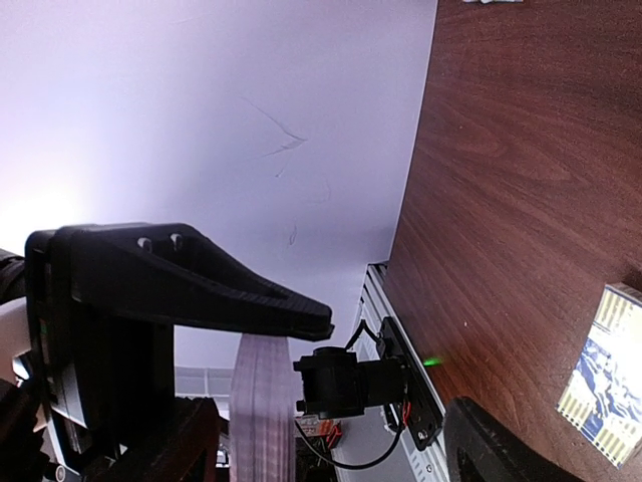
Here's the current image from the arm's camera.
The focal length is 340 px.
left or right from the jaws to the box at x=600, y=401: right
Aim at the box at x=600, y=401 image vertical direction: down
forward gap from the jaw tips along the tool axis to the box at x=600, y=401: 26 mm
